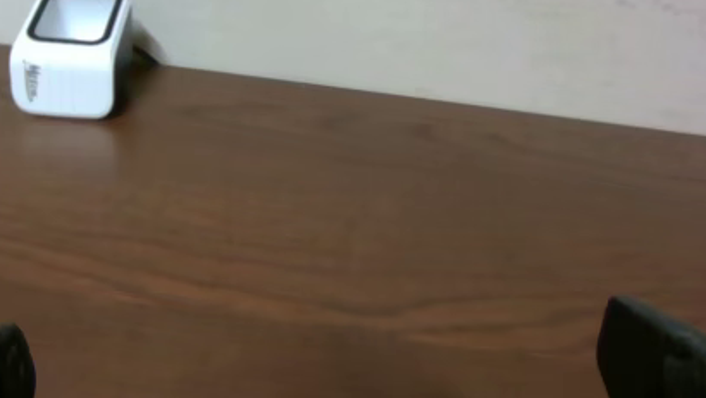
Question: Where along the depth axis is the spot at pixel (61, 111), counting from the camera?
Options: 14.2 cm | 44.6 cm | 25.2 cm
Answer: 44.6 cm

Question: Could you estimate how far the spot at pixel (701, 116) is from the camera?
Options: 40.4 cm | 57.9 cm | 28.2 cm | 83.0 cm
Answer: 57.9 cm

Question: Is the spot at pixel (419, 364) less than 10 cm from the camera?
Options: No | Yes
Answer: No

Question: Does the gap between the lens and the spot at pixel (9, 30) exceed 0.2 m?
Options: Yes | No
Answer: Yes

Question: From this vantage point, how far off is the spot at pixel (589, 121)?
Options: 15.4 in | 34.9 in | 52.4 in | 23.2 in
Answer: 23.2 in

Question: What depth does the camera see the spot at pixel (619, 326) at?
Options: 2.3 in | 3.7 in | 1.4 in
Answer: 3.7 in

